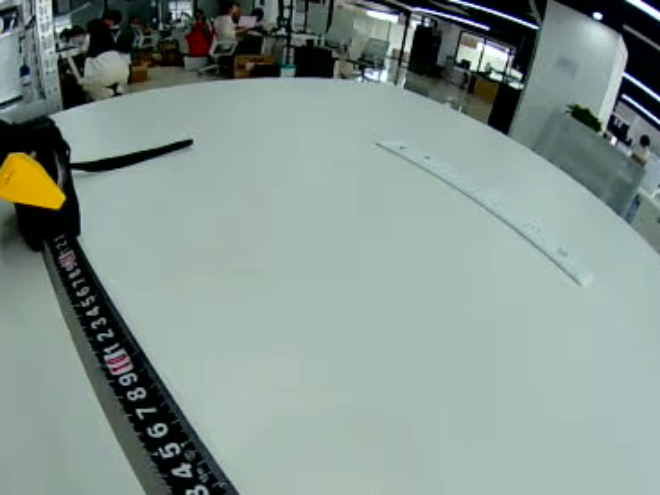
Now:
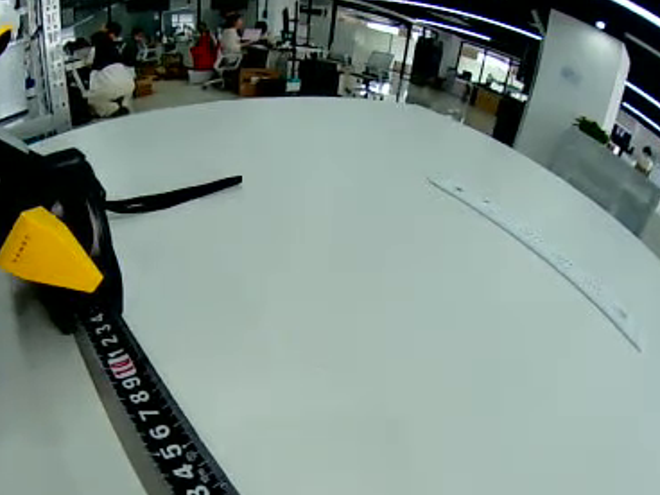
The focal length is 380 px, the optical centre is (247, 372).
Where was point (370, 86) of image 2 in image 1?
[366, 73]
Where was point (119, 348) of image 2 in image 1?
[70, 253]
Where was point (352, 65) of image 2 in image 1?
[348, 52]
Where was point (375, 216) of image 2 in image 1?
[306, 165]
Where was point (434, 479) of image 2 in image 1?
[309, 341]
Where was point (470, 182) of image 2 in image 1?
[419, 144]
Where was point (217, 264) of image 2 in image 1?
[158, 201]
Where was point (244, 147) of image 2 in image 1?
[206, 119]
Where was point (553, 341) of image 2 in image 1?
[466, 260]
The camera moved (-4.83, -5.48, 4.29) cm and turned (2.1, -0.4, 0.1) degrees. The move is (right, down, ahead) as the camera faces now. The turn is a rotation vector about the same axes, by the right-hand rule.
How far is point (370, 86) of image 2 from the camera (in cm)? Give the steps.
Match in image 1: (366, 73)
Lens distortion: too large to triangulate
Estimated depth ≈ 393.2 cm
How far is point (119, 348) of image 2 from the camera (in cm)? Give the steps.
Match in image 1: (70, 253)
Lens distortion: too large to triangulate
Estimated depth ≈ 17.0 cm
